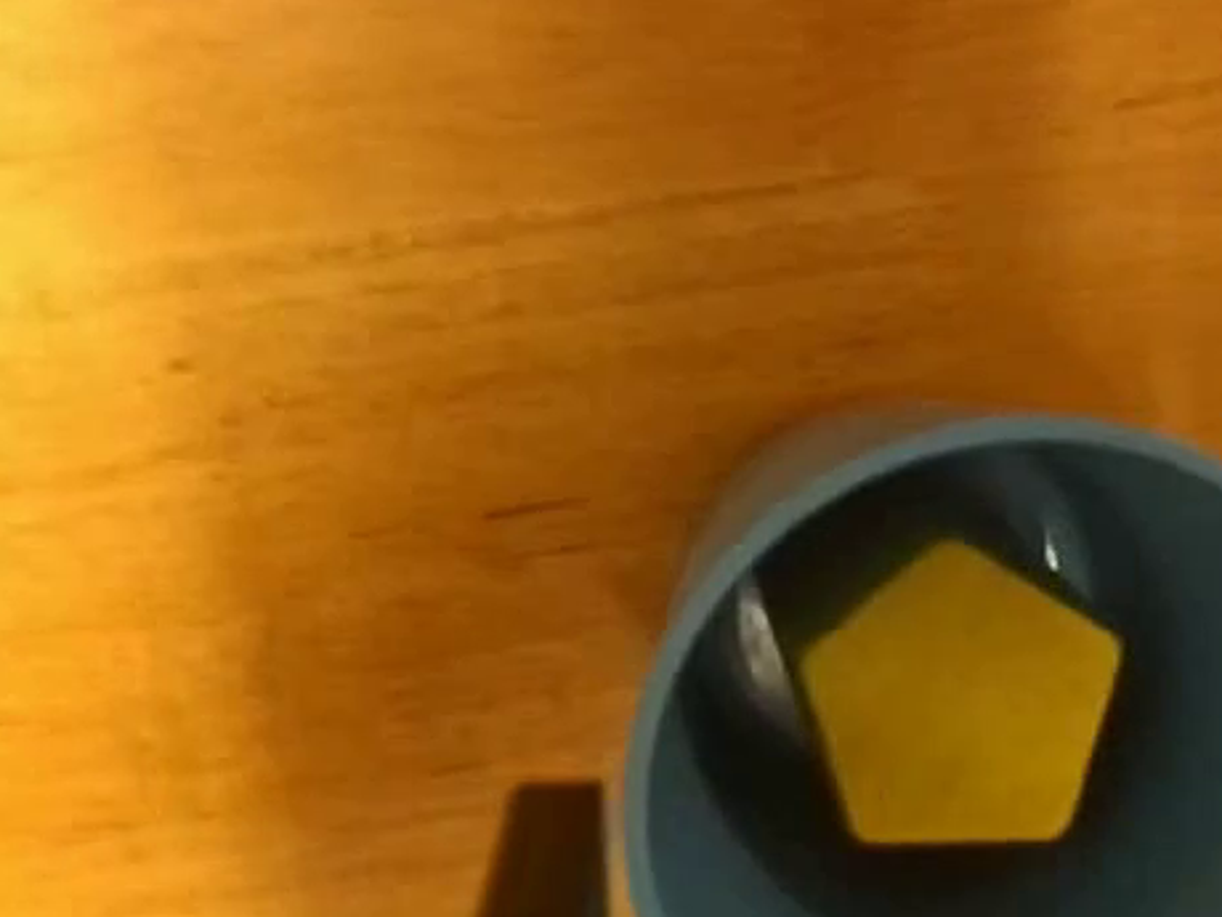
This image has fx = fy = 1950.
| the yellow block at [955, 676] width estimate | 3.7 cm |
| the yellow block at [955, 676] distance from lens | 23.8 cm |
